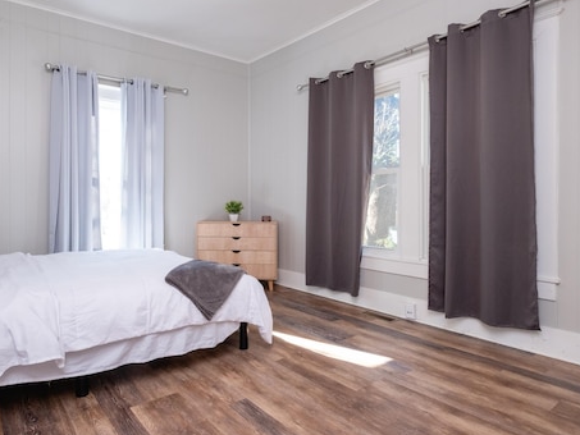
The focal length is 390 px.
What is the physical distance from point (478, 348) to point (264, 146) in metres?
3.14

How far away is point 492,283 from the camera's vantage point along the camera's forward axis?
2.73 metres

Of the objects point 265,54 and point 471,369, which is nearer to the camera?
point 471,369

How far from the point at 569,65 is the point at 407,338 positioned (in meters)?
2.03

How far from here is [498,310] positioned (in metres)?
2.73

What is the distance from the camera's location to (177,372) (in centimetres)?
223

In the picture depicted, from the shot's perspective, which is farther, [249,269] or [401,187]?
[249,269]

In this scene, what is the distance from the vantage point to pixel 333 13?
12.5ft

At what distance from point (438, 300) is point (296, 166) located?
6.80 ft

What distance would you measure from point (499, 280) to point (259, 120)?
3.23 meters

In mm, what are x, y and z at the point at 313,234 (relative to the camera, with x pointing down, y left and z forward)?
(180, -229, 4091)

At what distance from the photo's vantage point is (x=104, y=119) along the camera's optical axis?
391cm

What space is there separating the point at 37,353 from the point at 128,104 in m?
2.94

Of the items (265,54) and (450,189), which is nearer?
(450,189)

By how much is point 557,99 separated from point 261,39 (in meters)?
2.93

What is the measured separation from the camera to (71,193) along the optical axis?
11.6 ft

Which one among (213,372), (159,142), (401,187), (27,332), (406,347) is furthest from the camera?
(159,142)

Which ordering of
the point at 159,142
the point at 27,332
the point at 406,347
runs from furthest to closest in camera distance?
the point at 159,142 > the point at 406,347 > the point at 27,332

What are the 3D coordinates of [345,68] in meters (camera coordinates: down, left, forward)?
(-1.44, -0.52, 3.86)

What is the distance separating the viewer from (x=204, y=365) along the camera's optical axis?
234 centimetres

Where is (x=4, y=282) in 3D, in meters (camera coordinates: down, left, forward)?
(0.34, 1.51, 1.97)

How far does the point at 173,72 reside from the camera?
14.3 feet

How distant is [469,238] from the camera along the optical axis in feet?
9.51
